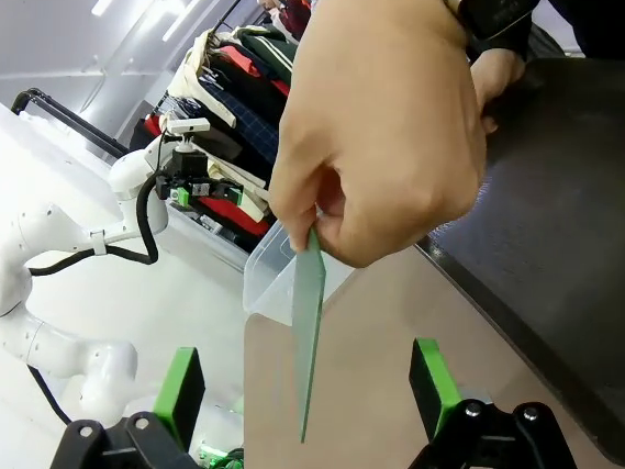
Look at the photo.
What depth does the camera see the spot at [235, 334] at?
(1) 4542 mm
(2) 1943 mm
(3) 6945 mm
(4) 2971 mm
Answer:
(2)
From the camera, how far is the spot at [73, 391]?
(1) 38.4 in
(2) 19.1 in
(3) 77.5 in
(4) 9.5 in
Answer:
(3)
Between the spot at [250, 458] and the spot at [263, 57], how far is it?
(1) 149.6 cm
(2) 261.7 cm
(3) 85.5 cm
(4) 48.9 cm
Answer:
(1)
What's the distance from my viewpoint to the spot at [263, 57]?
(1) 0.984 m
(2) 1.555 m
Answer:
(2)
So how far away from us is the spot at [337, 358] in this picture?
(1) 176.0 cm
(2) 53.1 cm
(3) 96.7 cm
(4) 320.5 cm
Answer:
(2)
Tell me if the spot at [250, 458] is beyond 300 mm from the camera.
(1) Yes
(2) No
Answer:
(1)
